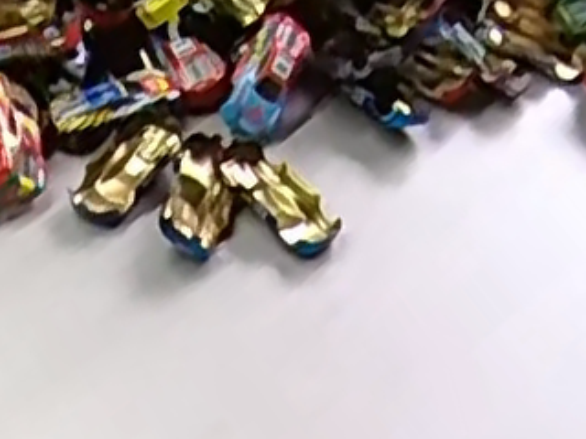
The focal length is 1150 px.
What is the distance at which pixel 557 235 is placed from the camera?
0.533 meters

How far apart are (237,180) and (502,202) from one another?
0.124 metres

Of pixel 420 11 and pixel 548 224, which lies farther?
pixel 420 11

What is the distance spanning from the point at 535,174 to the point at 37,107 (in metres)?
0.239

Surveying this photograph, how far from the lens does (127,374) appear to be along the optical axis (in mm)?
452

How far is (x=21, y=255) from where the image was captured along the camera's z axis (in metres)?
0.486

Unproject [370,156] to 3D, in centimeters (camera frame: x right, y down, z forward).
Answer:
(3.7, -3.0, 55.2)

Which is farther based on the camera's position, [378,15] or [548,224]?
[378,15]

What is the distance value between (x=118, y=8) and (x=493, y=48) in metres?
0.196

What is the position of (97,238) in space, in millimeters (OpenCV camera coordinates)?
(-85, 8, 496)

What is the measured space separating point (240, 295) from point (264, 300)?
1.0 cm

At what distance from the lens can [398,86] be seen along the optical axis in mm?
576

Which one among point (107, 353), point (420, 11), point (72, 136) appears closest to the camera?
point (107, 353)

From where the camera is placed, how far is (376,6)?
1.984 feet

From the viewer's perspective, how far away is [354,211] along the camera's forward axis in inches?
20.35

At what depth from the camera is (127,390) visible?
17.60 inches

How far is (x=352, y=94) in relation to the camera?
0.563m

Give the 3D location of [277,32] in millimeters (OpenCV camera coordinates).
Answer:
(-8, -91, 556)

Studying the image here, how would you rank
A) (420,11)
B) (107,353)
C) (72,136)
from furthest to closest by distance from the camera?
(420,11) → (72,136) → (107,353)

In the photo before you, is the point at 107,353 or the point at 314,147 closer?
the point at 107,353

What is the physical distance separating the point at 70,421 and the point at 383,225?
0.166 meters

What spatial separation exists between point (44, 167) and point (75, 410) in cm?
12.7

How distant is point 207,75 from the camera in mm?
557
